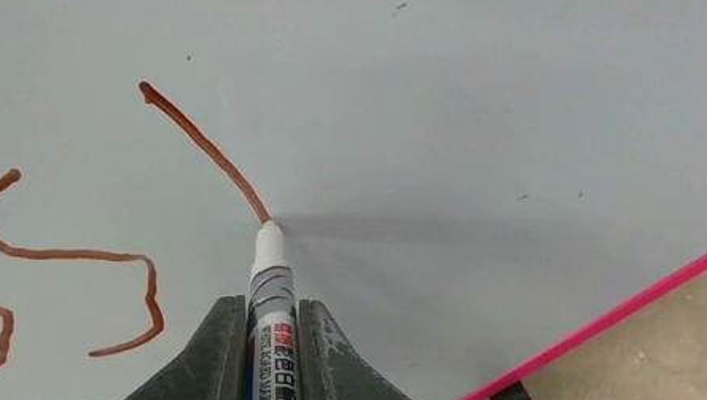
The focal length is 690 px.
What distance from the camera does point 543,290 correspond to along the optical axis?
0.23 metres

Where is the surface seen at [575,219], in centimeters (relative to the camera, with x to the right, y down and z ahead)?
(6.5, 0.6, 21.2)

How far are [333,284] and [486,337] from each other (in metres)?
0.06

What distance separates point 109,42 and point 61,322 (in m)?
0.09

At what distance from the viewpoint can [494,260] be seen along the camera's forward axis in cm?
21.5

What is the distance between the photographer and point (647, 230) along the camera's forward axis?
0.22 metres

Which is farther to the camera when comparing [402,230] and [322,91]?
[402,230]

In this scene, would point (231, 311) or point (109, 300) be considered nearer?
point (231, 311)

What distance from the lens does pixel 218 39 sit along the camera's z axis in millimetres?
157

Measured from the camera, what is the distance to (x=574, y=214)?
0.21 metres

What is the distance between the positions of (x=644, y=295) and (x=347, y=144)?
0.12 meters

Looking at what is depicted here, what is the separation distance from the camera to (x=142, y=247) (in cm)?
18.5

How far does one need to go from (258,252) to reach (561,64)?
0.295ft

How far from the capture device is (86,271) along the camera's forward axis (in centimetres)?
18.5

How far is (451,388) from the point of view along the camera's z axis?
0.802 feet

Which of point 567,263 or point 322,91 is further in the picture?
point 567,263

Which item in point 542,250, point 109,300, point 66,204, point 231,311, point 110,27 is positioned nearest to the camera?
point 231,311

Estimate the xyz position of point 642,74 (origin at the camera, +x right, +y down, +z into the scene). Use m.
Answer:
(0.075, -0.033, 0.188)

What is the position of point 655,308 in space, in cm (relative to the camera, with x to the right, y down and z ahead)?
(10.8, 3.9, 25.9)

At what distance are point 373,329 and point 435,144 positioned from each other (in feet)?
0.22

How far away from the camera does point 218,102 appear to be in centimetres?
16.6

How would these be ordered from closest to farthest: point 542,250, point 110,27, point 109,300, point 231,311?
point 231,311
point 110,27
point 109,300
point 542,250

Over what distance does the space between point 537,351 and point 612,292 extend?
3.2 centimetres
